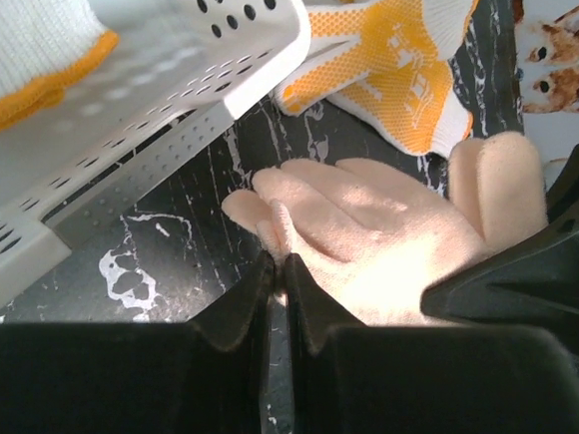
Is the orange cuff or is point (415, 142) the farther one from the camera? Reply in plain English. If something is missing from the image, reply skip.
That's point (415, 142).

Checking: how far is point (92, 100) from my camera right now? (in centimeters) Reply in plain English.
Approximately 19.8 cm.

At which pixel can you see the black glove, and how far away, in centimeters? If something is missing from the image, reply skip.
skip

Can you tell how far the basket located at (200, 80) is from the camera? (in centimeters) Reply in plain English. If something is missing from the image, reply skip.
Around 20.4 cm.

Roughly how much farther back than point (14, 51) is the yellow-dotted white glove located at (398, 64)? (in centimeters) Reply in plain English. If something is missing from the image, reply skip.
Close to 16.2 cm.

